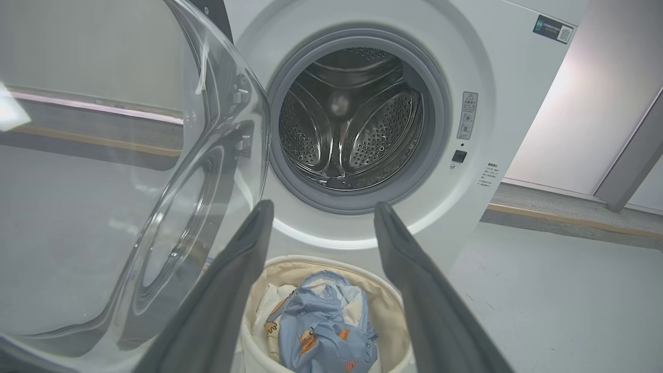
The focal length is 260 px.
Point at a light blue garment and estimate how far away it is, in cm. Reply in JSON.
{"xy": [314, 348], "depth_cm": 37.4}
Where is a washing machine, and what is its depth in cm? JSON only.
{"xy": [330, 108], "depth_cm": 79.6}
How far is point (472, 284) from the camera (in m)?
0.893
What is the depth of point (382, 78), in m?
0.745
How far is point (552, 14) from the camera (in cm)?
37.2
